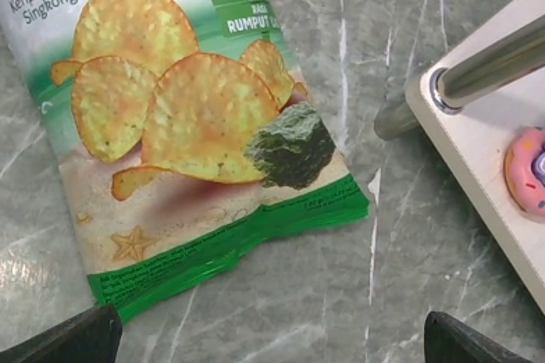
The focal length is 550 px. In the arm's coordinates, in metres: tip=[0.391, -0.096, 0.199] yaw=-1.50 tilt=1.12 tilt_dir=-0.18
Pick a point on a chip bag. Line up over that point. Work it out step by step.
Chip bag: at (195, 148)
Where the gripper would land: (133, 334)
Error right in the picture ≈ 0.008 m
Error up in the picture ≈ 0.087 m
Picture right, in the arm's axes = (cos(yaw), sin(yaw)) = (cos(-1.50), sin(-1.50)) = (0.071, -0.997)
Picture up, in the arm's axes = (-sin(yaw), cos(yaw)) = (0.997, 0.071)
Move = error right · picture right + error up · picture up = 0.008 · (0.071, -0.997) + 0.087 · (0.997, 0.071) = (0.087, -0.002) m
New position = tip + move = (0.391, -0.096) + (0.087, -0.002) = (0.478, -0.098) m
Length of the move = √(0.087² + (-0.002)²) = 0.087 m
Lined up before moving (within 0.02 m)? 0.087 ≥ 0.02, so no
